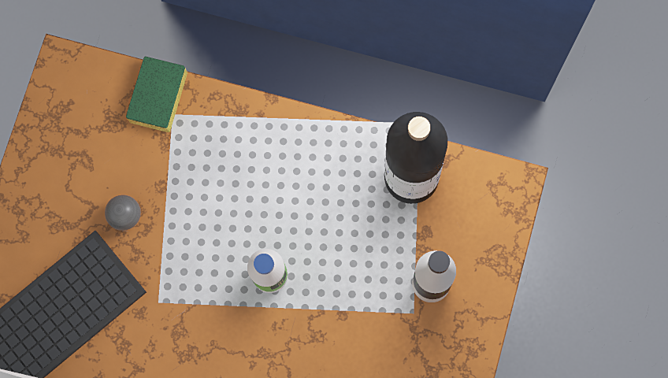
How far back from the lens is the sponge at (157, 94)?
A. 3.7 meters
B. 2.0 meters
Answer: B.
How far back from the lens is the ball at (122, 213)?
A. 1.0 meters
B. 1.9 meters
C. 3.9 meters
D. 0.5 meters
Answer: B.
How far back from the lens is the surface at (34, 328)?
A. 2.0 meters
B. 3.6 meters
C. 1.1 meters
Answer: A.
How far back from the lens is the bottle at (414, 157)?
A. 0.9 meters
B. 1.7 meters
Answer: B.
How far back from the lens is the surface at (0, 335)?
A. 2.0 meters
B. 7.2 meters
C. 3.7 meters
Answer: A.
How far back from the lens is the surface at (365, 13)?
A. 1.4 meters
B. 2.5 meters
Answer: B.
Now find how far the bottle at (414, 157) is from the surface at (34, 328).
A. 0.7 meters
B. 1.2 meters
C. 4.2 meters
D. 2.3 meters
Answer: A.
